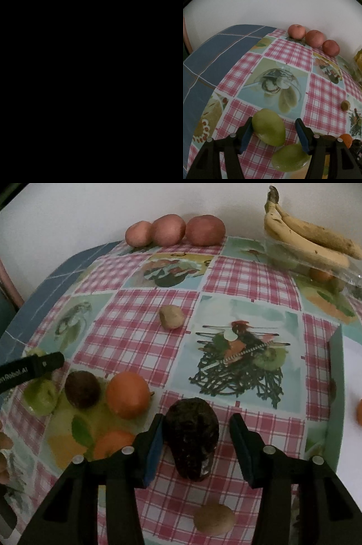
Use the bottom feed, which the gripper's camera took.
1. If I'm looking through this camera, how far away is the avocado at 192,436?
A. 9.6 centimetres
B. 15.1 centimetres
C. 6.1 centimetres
A. 9.6 centimetres
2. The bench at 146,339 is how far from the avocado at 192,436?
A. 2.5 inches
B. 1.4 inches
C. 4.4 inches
C. 4.4 inches
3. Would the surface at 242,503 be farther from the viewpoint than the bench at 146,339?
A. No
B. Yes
A. No
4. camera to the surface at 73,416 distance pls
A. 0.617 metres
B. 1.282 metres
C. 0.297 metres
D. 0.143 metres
D. 0.143 metres
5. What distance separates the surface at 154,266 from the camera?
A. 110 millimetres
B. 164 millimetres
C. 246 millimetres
C. 246 millimetres
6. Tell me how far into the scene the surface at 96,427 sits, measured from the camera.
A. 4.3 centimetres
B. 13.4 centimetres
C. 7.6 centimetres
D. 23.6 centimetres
B. 13.4 centimetres
